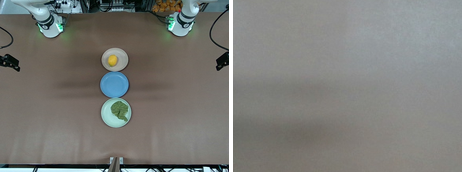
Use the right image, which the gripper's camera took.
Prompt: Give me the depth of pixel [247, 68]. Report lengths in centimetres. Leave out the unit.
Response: 58.2

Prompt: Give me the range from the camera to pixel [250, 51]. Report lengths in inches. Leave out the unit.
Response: 22.8

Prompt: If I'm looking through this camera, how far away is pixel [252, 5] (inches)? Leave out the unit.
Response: 22.3

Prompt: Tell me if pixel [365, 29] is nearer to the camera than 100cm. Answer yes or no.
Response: Yes

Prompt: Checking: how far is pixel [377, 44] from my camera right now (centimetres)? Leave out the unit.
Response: 56.0

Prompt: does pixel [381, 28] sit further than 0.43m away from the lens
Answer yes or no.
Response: Yes

